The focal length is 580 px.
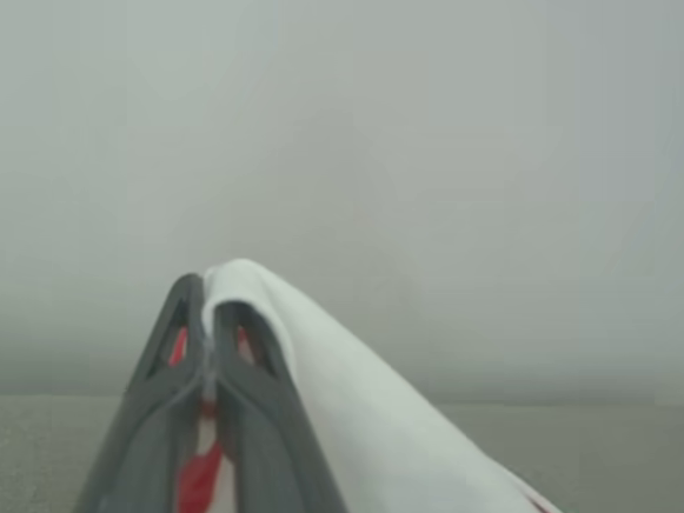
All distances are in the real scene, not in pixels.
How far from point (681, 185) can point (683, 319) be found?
164 mm

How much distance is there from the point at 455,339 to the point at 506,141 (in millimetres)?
190

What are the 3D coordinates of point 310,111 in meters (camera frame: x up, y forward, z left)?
(0.089, 0.358, 0.020)

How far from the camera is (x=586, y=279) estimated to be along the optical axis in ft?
1.73

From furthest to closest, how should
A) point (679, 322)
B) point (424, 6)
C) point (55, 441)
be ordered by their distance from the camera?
point (679, 322) > point (424, 6) > point (55, 441)

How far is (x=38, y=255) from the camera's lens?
0.36 m

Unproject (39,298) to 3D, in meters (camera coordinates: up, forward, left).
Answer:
(-0.032, 0.384, 0.217)

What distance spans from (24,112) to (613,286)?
48.0 centimetres

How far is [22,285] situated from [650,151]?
45.3 cm

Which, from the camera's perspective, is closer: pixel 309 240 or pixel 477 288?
pixel 309 240

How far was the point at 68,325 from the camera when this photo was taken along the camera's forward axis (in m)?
0.41

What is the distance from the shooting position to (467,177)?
42.5 cm

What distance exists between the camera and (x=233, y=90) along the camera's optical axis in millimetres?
333

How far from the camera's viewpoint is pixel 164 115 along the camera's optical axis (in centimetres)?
33.0

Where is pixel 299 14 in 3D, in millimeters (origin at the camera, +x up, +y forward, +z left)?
(134, 319, 23)

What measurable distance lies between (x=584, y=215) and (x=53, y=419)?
15.71 inches

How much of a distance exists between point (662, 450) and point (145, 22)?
0.44 m

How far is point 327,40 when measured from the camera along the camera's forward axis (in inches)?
13.13

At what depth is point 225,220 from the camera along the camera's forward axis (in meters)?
0.39

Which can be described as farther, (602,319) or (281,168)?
(602,319)

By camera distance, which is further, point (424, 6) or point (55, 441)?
point (424, 6)

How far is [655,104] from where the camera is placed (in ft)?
1.42

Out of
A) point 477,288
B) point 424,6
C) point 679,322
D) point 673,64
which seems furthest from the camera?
point 679,322
